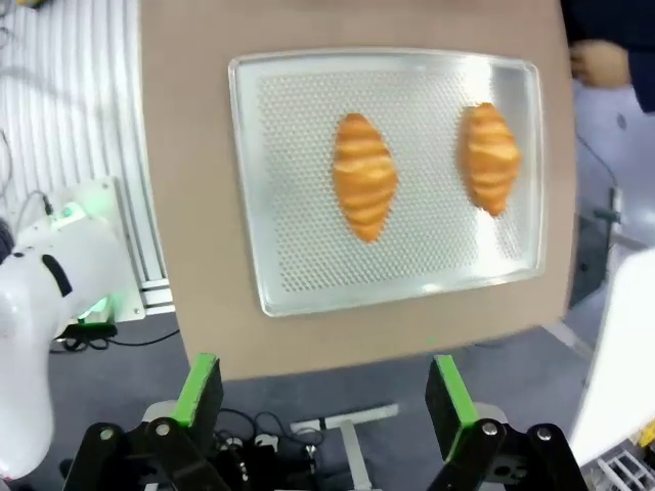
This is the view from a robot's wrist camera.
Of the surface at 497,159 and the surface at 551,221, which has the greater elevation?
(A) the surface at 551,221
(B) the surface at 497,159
(B)

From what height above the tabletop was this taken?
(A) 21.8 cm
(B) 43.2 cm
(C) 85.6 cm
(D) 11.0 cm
(B)

